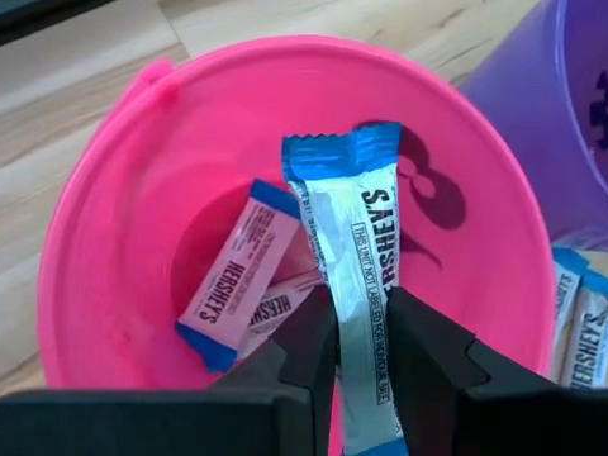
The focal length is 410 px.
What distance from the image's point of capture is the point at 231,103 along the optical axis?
12.9 centimetres

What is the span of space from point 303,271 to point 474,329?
0.10 meters

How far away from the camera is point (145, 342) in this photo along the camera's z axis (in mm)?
155

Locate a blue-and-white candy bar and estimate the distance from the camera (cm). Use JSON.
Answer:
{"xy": [350, 215], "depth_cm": 9.6}

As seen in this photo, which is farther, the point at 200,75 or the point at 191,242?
the point at 191,242

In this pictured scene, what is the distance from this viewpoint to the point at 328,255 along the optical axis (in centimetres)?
9.5

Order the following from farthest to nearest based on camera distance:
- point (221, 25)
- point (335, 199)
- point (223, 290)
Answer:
point (221, 25) > point (223, 290) > point (335, 199)

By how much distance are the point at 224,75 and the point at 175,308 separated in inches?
5.07

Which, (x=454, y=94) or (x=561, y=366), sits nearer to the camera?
(x=454, y=94)

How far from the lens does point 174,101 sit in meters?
0.11

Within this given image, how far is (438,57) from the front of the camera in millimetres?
260

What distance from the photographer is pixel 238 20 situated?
233mm

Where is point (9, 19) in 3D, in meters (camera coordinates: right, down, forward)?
(-0.140, -0.099, 0.200)

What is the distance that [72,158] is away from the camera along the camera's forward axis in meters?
0.21

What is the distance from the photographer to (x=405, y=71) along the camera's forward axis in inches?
4.90

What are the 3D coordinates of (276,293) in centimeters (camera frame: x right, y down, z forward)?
(-1.3, 3.3, 20.6)

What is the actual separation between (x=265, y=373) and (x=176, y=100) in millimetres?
82

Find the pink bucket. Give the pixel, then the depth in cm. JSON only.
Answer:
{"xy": [104, 190], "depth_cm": 11.1}

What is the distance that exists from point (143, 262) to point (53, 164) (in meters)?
0.09
